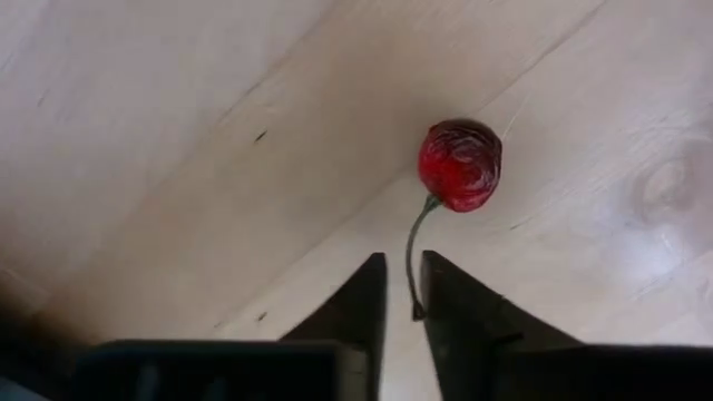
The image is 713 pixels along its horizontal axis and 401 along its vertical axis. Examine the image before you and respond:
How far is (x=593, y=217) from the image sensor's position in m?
0.12

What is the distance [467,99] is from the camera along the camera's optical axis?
0.10 meters

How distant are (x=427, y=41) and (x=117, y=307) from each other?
129 mm

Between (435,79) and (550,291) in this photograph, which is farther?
(550,291)

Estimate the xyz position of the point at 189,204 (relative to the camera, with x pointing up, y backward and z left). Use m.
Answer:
(0.000, -0.108, 0.051)

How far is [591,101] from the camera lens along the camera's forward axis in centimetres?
10.0

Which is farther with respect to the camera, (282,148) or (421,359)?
(282,148)

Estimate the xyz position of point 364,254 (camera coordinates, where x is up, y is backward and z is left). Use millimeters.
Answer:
(-16, -118, -2)

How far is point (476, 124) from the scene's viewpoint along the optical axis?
100mm

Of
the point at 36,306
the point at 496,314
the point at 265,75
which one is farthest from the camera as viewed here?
the point at 36,306

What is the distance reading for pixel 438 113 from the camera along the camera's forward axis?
100 millimetres

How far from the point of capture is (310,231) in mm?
113

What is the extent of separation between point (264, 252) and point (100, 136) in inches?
2.19

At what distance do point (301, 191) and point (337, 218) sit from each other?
1.4cm

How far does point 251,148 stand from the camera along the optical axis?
102 mm

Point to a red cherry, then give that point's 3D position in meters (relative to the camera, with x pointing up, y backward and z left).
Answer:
(459, 165), at (0.010, -0.092, -0.026)

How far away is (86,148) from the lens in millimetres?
99

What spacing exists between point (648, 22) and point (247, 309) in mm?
145
